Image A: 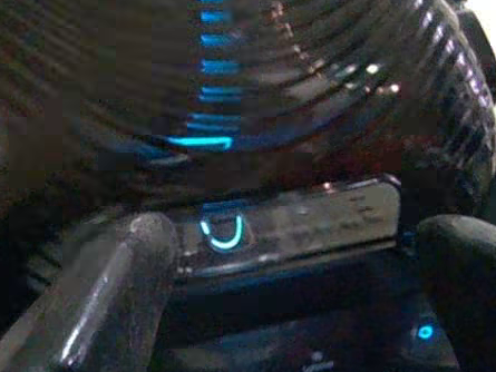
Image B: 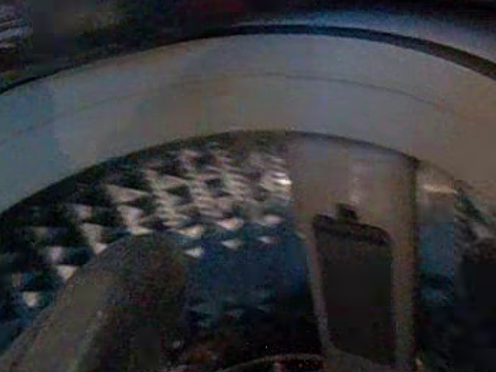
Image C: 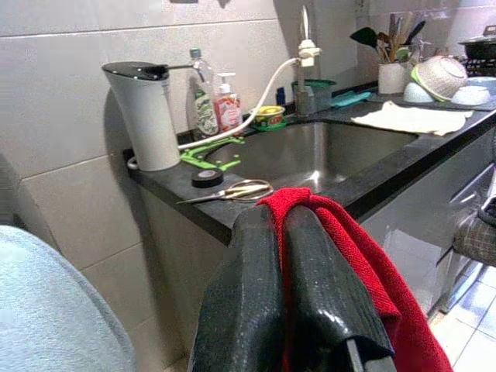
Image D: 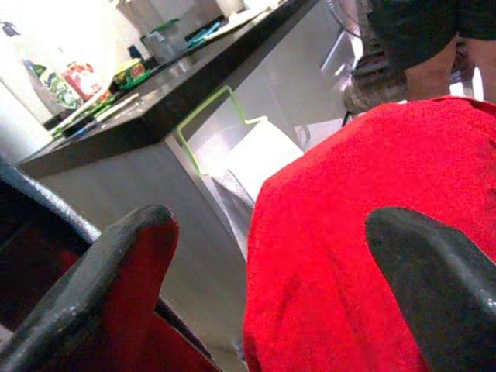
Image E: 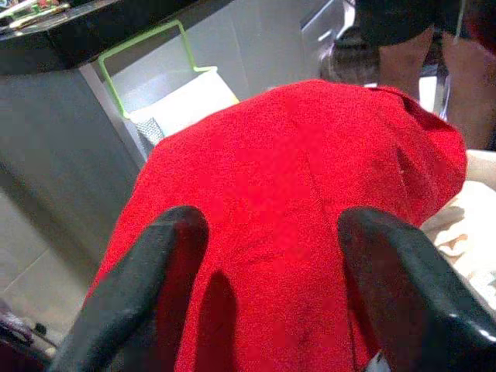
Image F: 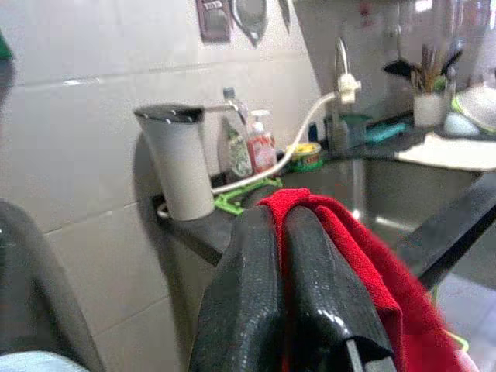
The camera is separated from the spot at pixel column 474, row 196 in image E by 12.9 inches.
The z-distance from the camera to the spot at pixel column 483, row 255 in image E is 11.3 inches.
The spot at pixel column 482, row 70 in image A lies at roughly 15.6 inches from the camera.
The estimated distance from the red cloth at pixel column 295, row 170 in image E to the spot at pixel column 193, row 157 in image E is 2.5 inches.
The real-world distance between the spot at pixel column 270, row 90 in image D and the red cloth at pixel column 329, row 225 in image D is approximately 23.2 inches.
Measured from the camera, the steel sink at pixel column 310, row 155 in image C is 41.5 inches away.
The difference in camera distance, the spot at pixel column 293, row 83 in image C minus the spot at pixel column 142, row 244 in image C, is 7.2 inches.
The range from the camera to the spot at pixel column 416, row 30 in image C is 44.0 inches.
